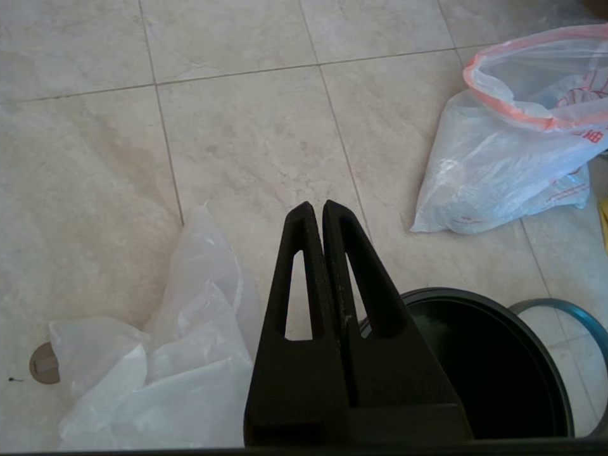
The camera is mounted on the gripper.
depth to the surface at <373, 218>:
72 centimeters
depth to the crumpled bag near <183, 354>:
42 centimeters
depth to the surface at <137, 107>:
70 centimeters
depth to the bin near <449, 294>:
43 centimeters
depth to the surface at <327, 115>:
78 centimeters
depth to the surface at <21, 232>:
60 centimeters
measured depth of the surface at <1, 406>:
55 centimeters
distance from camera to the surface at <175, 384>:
39 centimeters
